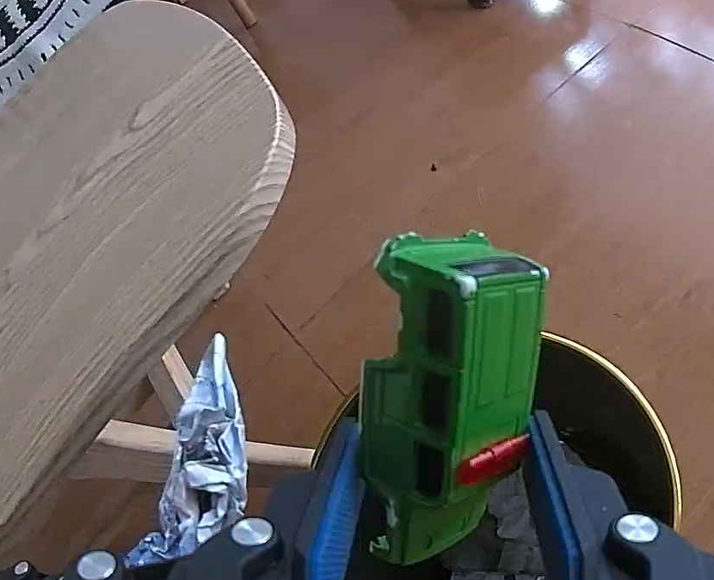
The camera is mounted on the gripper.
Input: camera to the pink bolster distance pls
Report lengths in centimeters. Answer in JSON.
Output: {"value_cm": null}
